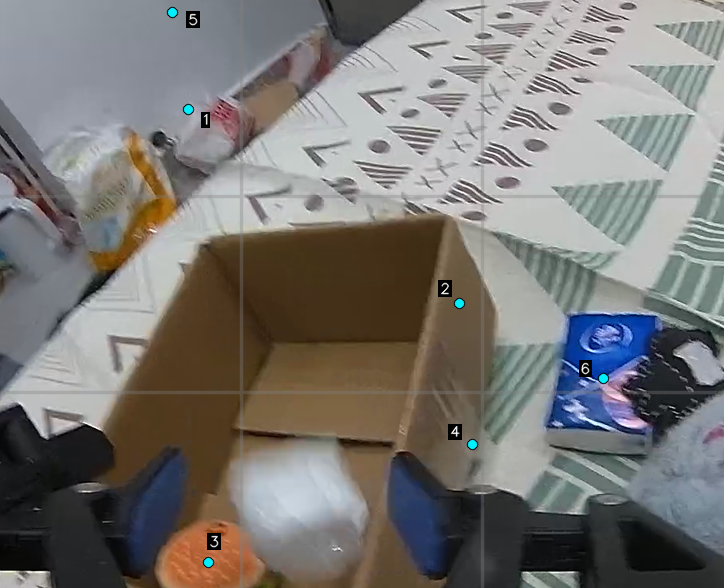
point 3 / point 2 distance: 171 mm
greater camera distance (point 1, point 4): point 1
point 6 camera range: 270 mm
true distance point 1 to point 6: 1382 mm
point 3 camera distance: 258 mm
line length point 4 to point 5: 1388 mm
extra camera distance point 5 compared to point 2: 1042 mm
